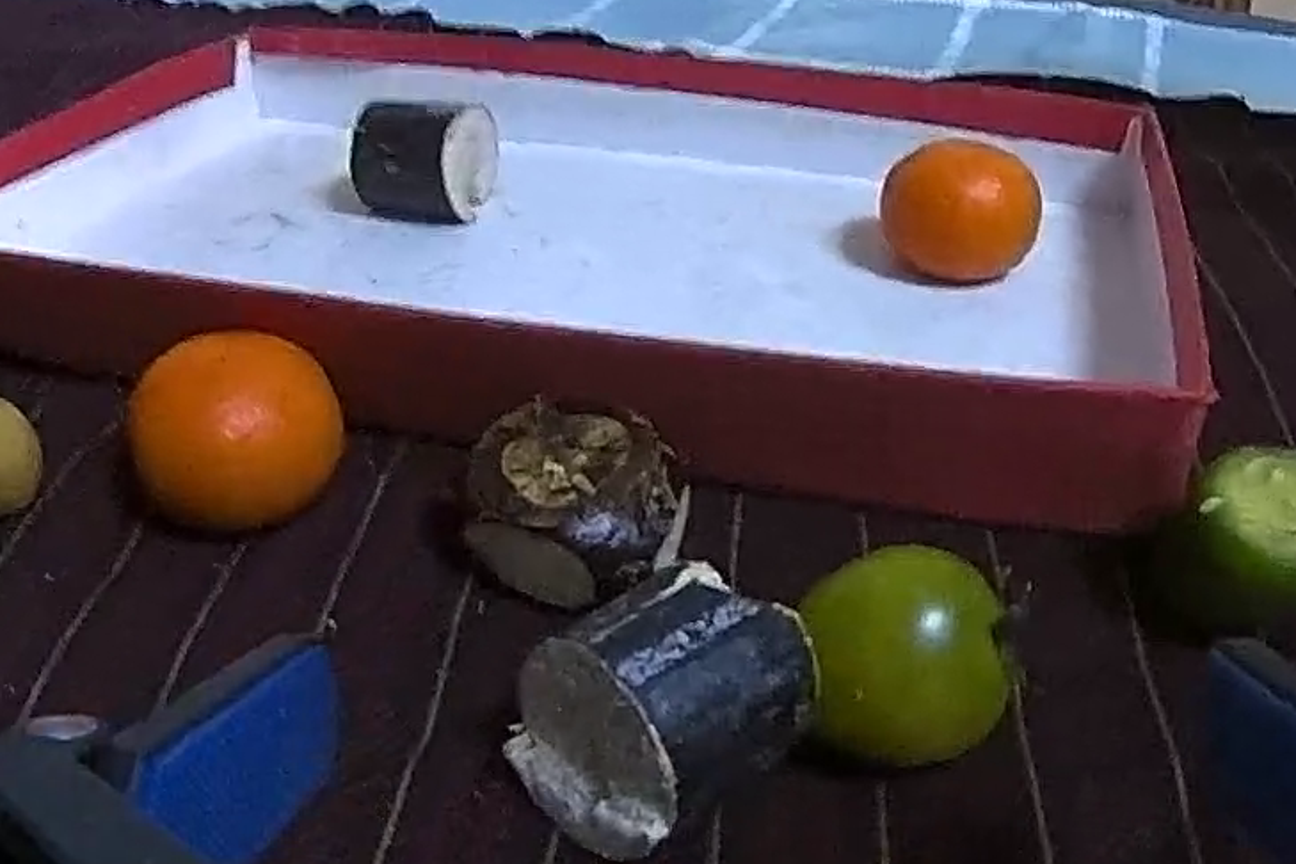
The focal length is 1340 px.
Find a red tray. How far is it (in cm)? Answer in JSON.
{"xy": [527, 365], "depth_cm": 24.9}
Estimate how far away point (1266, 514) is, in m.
0.213
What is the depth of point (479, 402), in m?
0.257
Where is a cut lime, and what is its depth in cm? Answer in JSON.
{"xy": [1257, 534], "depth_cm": 21.1}
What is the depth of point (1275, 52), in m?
0.576
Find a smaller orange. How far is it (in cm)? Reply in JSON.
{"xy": [959, 212], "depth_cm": 33.3}
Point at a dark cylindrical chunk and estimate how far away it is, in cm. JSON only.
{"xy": [425, 159], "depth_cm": 36.2}
